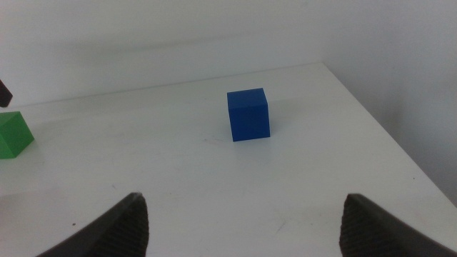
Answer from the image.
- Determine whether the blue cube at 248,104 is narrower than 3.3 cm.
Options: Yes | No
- No
